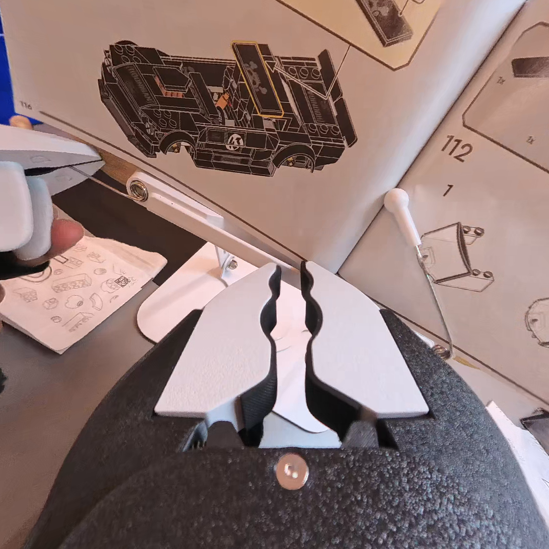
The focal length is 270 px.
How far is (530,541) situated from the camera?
4.0 centimetres

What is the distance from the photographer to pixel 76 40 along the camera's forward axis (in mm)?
130

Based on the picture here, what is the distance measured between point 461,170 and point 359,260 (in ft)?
0.182

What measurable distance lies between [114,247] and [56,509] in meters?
0.300

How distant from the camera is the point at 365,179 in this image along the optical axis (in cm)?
11.4

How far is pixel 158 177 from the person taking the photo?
0.151 meters

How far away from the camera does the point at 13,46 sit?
140 millimetres

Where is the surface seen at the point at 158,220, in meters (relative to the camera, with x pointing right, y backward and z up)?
(-0.145, -0.355, 0.068)

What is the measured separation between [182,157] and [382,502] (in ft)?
0.496

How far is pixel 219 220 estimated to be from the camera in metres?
0.150

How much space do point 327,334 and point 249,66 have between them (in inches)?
4.35

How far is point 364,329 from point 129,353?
236 millimetres

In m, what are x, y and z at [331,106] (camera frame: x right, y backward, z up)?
(0.023, -0.108, 0.067)

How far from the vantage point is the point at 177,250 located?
0.334 meters

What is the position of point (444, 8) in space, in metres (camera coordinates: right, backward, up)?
(0.055, -0.086, 0.086)

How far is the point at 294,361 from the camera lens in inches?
11.12

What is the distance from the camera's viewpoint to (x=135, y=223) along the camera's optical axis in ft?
1.123

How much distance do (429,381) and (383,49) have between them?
0.111 metres
